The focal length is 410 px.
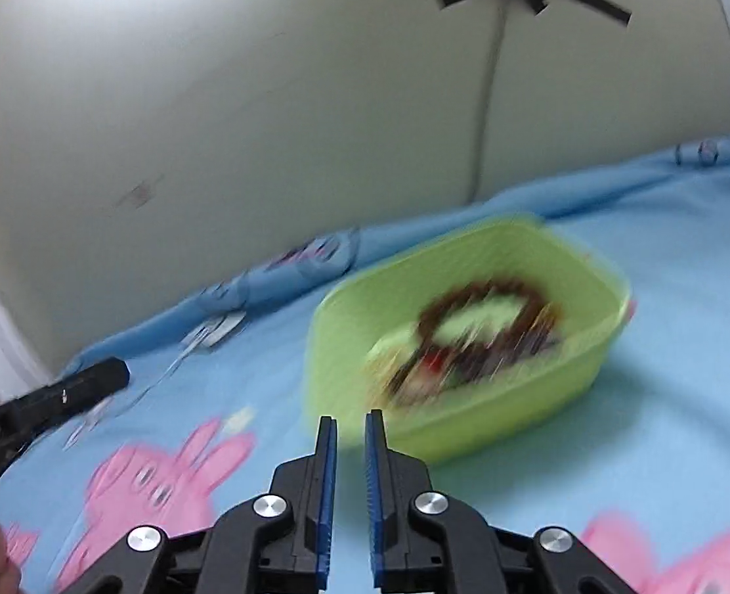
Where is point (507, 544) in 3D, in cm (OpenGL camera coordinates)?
(2.9, -4.9, -6.7)

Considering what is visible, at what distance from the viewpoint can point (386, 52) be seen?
33.8cm

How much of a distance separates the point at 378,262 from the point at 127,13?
424mm

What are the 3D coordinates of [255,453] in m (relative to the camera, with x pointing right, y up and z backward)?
(-0.078, -0.110, -0.265)

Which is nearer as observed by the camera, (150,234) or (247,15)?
(247,15)

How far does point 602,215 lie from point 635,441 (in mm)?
241

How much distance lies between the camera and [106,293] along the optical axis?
54.8 cm

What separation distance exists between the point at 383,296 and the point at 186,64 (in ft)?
1.094

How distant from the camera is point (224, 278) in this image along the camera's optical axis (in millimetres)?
500

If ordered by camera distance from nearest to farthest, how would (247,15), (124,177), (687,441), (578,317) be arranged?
1. (687,441)
2. (578,317)
3. (247,15)
4. (124,177)

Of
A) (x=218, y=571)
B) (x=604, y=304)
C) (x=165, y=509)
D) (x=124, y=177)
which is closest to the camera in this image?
(x=218, y=571)

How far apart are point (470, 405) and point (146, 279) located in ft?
1.680

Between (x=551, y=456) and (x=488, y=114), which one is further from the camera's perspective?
(x=488, y=114)

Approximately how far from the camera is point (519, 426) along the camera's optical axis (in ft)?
0.623

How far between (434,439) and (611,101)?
1.205ft

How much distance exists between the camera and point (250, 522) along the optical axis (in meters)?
0.066

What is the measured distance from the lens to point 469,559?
5.8cm

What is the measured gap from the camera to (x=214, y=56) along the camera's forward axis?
13.96 inches

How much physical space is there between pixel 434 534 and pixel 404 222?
0.359 meters

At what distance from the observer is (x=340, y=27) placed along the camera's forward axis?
0.330 m

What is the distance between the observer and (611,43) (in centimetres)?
28.5

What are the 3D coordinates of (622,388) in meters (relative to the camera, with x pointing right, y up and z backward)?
(0.135, -0.045, -0.178)

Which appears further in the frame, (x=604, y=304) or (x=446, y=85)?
(x=446, y=85)
